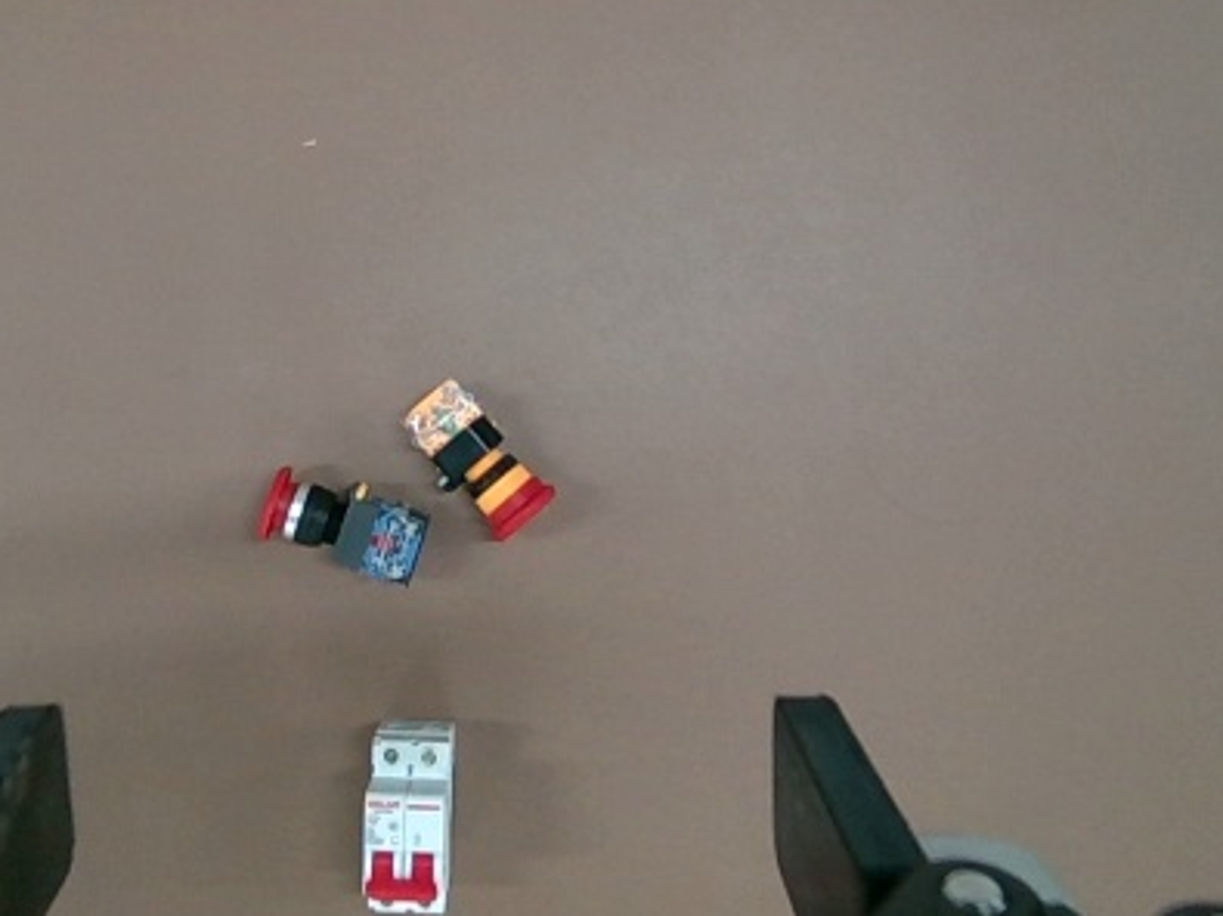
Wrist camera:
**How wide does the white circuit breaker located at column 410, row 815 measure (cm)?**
3.8 centimetres.

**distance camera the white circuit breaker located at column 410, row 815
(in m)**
0.524 metres.

